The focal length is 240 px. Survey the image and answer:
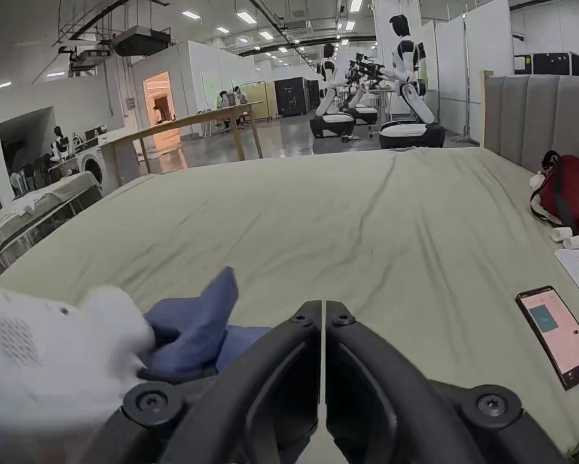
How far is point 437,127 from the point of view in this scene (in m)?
1.994

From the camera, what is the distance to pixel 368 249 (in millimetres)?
421

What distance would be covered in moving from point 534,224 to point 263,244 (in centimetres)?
59.3

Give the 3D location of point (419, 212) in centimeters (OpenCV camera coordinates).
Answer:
(28.9, -3.9, 48.9)

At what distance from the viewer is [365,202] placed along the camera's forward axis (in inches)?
22.74

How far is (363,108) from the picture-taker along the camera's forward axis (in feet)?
14.129

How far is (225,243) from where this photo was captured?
1.711ft

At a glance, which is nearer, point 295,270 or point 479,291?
point 479,291

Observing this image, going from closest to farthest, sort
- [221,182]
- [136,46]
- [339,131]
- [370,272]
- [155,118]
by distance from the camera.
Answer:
[370,272] → [221,182] → [339,131] → [136,46] → [155,118]

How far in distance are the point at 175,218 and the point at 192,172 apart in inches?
22.79

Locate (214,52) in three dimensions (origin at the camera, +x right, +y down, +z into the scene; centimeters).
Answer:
(-272.0, -575.0, 637.8)

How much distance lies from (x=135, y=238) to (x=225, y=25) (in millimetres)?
9052

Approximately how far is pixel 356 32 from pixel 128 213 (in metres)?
8.662

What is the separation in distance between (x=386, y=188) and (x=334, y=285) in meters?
0.389

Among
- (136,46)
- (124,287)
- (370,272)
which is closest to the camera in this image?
(370,272)

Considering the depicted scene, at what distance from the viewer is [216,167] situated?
1.166 metres

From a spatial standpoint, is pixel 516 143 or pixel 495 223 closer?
pixel 495 223

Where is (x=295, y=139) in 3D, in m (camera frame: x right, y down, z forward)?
(0.077, -1.611, 4.089)

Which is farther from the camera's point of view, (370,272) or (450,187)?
(450,187)

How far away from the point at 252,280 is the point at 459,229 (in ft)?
1.327

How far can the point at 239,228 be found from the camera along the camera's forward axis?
571 millimetres

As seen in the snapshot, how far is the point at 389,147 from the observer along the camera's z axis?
226.8 cm

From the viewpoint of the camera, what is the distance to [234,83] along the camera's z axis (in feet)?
24.216
